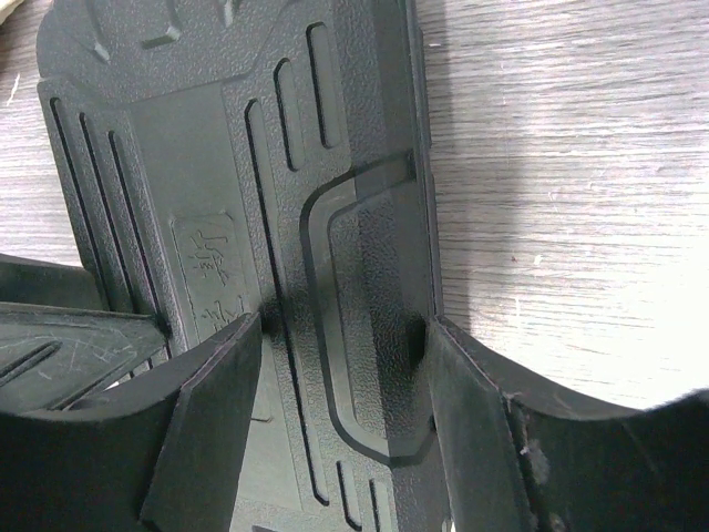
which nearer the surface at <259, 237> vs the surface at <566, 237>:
The surface at <259, 237>.
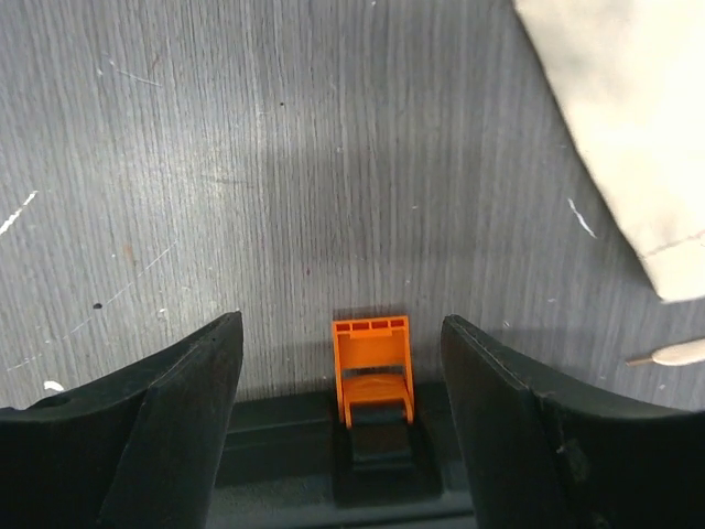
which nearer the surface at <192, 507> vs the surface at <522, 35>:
The surface at <192, 507>.
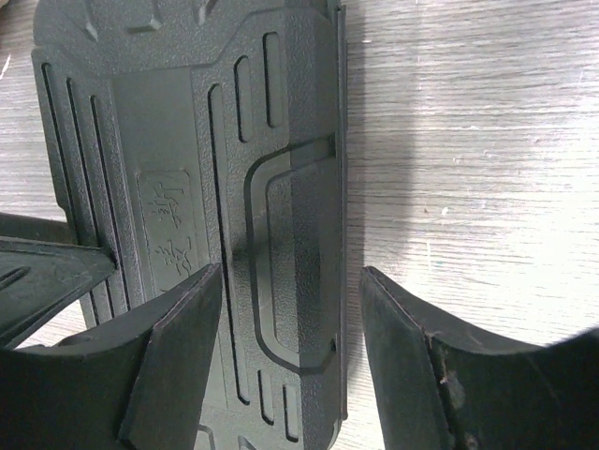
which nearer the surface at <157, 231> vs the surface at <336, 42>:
The surface at <336, 42>.
